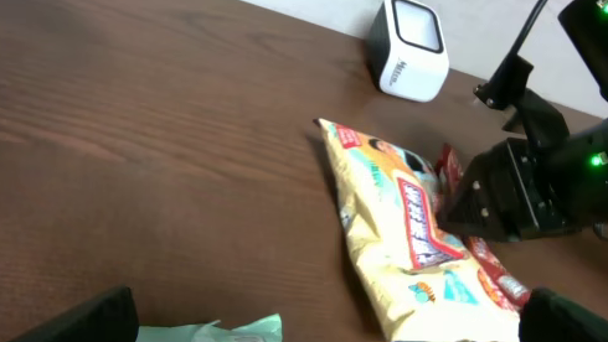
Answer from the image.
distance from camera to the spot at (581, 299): 36.0 cm.
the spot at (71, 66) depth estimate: 34.3 cm.
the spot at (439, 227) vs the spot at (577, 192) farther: The spot at (439, 227).
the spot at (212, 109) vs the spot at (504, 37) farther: The spot at (504, 37).
